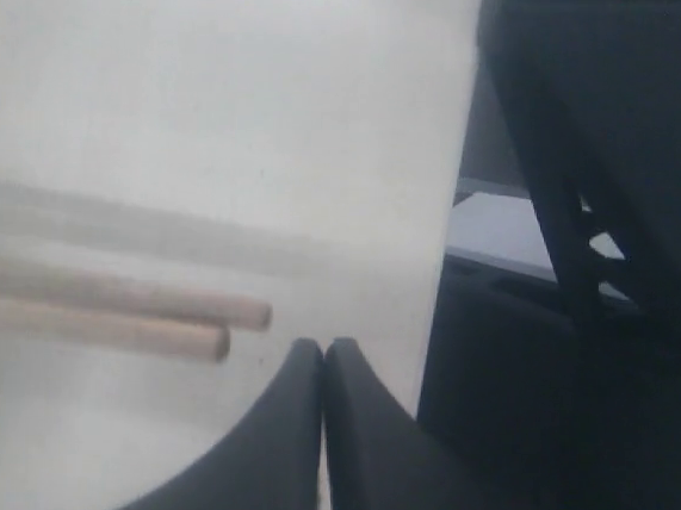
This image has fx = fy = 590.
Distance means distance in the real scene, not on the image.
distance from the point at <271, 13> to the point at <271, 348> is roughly 4 inches
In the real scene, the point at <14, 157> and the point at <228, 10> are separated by 3 inches, point to point.
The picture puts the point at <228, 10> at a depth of 7 inches.
